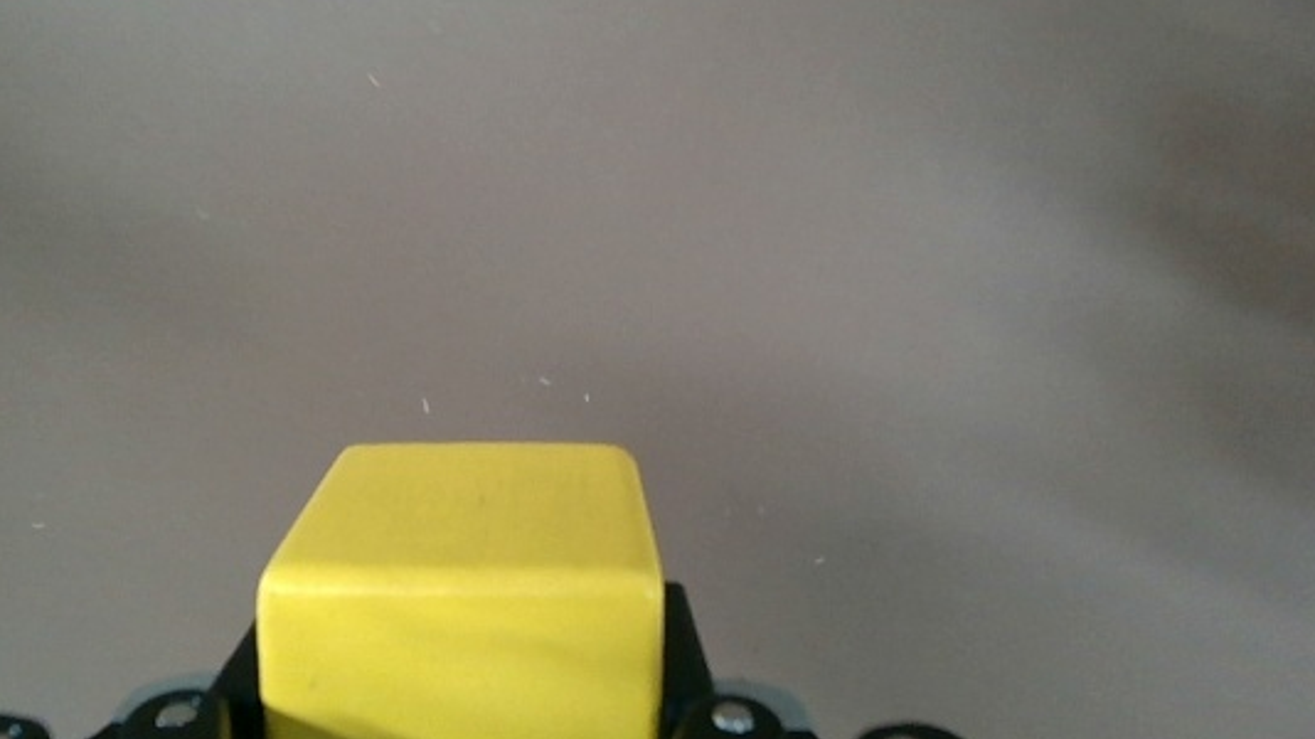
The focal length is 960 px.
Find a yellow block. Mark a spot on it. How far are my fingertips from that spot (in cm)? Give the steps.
Where the fingertips would meet: pixel (487, 634), depth ≈ 16.4 cm
Yellow block: pixel (464, 592), depth ≈ 11.6 cm
Ahead = object depth − fingertip depth = 11.6 − 16.4 = -4.8 cm
Right of the fingertips ≈ 0.0 cm
Down from the fingertips ≈ -2.2 cm
Distance = √(ahead² + right² + down²) = √((-4.8)² + 0.0² + (-2.2)²) = 5.3 cm
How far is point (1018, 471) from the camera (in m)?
0.423
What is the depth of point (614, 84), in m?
0.398
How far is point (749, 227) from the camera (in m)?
0.408
